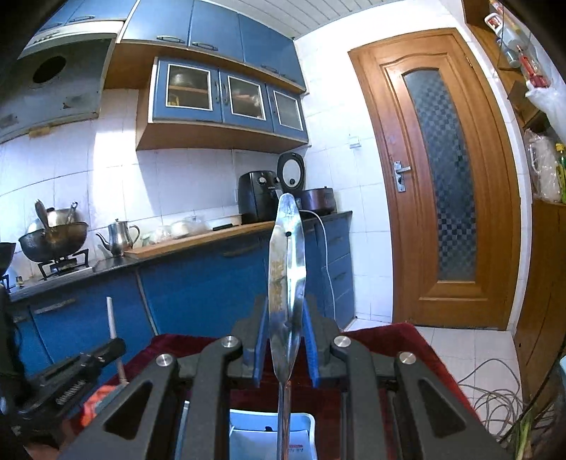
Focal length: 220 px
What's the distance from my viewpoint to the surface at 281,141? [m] approximately 1.31 meters
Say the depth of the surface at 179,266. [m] approximately 0.60 meters
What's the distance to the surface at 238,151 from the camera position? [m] approximately 1.36 meters
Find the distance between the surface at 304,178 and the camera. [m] approximately 1.53 meters
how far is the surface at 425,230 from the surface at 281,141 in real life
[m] approximately 1.05 meters
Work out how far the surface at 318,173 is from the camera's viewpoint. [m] approximately 1.47 meters
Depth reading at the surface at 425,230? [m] approximately 1.05 meters
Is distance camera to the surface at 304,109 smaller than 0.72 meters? no
